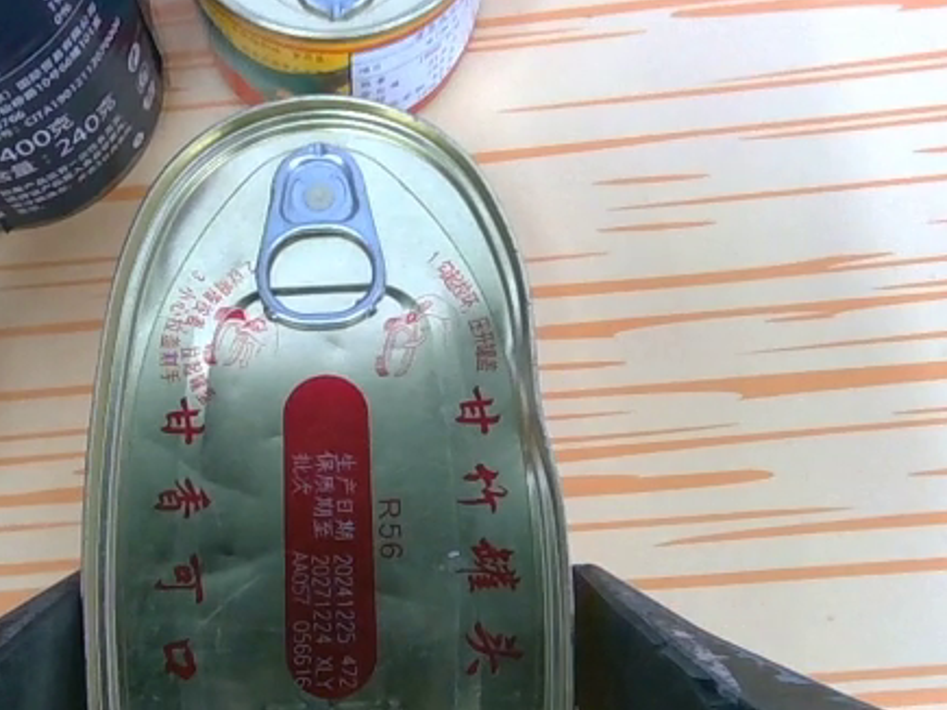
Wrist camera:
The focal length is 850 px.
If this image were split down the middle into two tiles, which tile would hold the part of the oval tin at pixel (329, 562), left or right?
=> left
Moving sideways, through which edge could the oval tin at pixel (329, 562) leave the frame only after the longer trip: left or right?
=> right
